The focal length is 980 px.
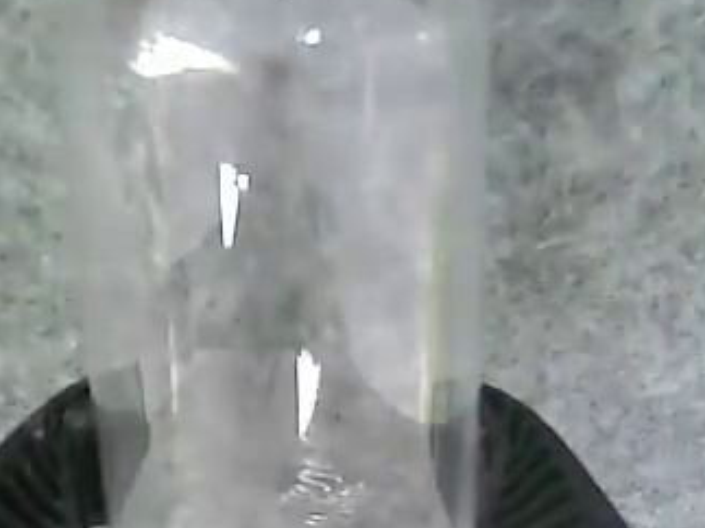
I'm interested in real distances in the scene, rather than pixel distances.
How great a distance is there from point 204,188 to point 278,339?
21mm

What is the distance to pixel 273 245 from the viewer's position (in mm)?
120

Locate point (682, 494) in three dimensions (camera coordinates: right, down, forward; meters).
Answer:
(0.050, 0.035, 0.153)

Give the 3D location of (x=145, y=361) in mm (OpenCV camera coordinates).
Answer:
(-26, 12, 123)

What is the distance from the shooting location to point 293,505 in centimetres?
12.6

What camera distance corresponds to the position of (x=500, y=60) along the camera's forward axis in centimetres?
12.8

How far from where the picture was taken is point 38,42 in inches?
4.70

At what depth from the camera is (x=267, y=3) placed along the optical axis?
0.372 feet

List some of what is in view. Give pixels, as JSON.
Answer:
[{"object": "clear bottle", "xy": [267, 162]}]

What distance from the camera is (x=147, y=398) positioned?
123mm

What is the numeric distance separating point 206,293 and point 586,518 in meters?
0.05

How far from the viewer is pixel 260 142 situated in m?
0.12

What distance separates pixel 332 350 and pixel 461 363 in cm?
2.1

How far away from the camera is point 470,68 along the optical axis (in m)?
0.12
